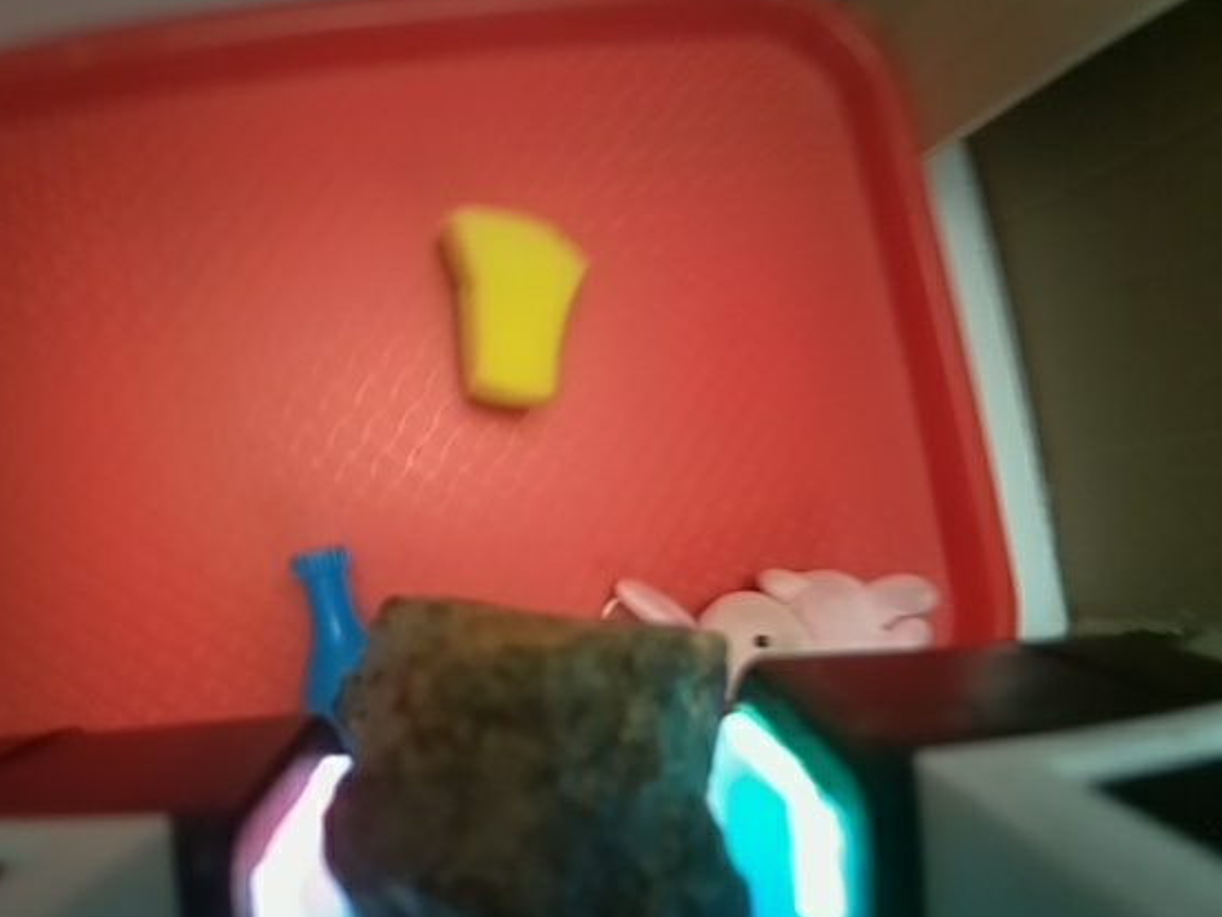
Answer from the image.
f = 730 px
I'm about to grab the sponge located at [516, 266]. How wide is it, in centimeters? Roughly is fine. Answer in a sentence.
The real width of the sponge located at [516, 266] is roughly 4 cm.
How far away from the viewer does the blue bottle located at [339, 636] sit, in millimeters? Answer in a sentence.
The range from the camera to the blue bottle located at [339, 636] is 218 mm.
